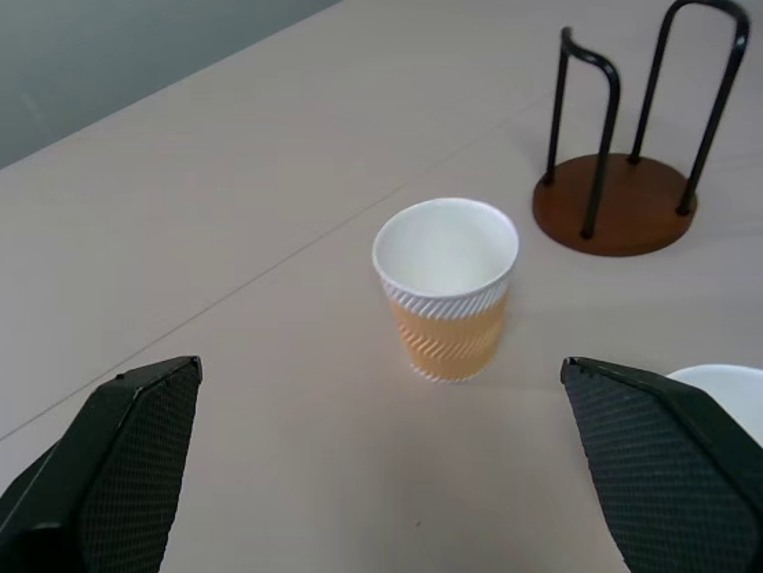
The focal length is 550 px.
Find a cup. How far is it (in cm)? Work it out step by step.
Location: (442, 255)
Edges: (420, 372), (455, 198)
Size in pixels = sqrt((455 - 420)^2 + (372 - 198)^2) = 177 px
Actual size ≈ 9.9 cm
Distance from the camera = focal length * actual size / size in pixels = 550 * 9.9 / 177 = 30.8 cm
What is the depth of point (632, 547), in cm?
8.1
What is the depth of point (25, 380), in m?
0.416
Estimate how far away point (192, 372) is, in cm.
9.9
